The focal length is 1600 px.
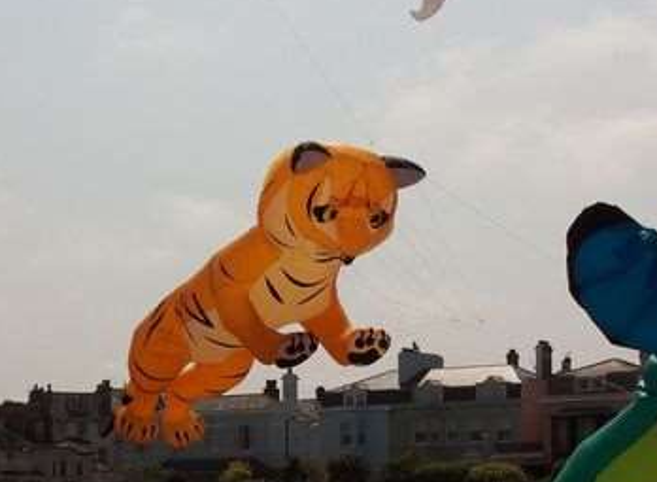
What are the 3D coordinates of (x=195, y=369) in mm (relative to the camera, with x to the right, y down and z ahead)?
(-1663, 1609, 20151)

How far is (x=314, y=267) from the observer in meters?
17.4

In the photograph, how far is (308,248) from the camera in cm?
1711

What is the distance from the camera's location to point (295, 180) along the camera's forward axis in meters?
16.8

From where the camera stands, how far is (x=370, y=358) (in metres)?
18.4

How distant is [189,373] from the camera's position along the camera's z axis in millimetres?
20201

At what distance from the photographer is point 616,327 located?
32.2ft

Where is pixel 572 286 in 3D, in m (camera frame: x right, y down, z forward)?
(1.49, 0.28, 9.72)

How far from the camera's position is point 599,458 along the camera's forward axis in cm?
1023

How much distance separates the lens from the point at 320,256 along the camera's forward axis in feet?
56.3

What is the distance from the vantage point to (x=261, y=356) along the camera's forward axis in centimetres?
1886

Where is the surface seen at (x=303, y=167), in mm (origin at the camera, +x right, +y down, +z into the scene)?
(-261, -761, 16609)
